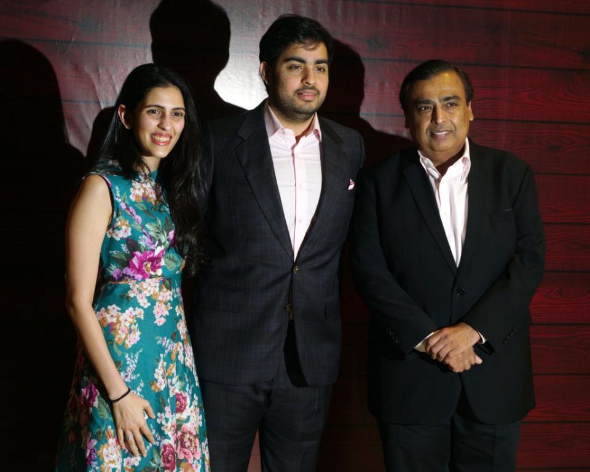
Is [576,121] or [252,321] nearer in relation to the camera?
[252,321]

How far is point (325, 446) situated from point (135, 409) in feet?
3.82

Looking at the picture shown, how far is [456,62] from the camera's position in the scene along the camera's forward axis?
2.35 meters

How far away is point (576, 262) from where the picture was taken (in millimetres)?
2459

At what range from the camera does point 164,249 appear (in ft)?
5.29

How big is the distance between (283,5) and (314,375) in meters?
1.34

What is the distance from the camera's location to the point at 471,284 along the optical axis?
68.1 inches

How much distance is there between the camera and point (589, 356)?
2502 millimetres

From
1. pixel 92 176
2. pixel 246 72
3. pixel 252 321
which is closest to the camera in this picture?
pixel 92 176

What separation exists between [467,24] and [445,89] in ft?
2.28

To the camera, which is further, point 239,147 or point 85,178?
point 239,147

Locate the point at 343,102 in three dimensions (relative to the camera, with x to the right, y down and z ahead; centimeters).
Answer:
(19, -51, 233)

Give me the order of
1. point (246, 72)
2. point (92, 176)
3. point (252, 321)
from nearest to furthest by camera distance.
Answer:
point (92, 176)
point (252, 321)
point (246, 72)

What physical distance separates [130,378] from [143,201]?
1.47 feet

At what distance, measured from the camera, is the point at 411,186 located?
1.79 meters

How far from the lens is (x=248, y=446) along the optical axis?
1919 millimetres

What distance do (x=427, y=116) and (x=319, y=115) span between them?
0.61 meters

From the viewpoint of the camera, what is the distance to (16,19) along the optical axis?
2.15 metres

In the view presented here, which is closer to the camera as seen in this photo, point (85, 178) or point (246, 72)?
point (85, 178)

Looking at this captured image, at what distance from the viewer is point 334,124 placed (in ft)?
6.72

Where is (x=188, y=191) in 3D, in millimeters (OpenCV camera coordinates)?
(-300, -125, 1724)

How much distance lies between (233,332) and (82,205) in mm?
583

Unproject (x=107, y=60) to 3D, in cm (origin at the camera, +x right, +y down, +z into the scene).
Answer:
(-67, -63, 220)
